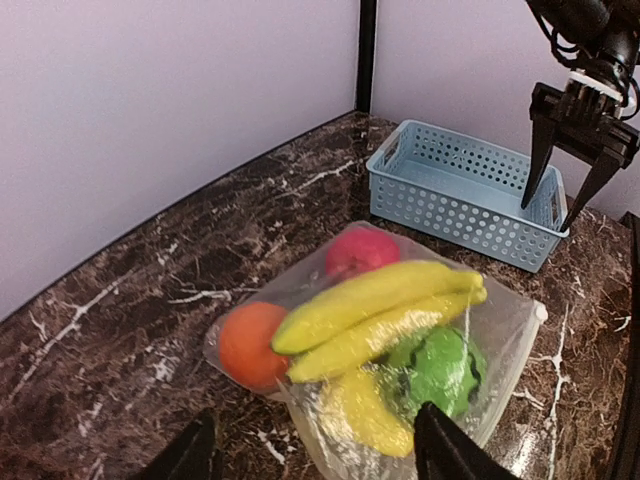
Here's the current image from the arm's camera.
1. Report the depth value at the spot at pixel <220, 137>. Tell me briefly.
Around 58.8 centimetres.
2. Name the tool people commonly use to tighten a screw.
A screwdriver
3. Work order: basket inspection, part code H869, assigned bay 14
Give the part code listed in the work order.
H869
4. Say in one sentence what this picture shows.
A clear plastic bag of colourful fruit-like items, including two yellow banana-shaped ones, lies on a dark marbled surface near a pale blue-grey basket and robot grippers.
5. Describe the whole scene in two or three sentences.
A transparent bag holding red, orange, yellow and green produce-like items rests on a dark, white-veined marbled surface. Behind it, a black robot gripper reaches into a perforated pale blue-grey basket, with a plain light wall beyond. Blurry dark gripper fingers appear along the bottom edge.
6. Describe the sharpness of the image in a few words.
Somewhat soft and slightly blurry
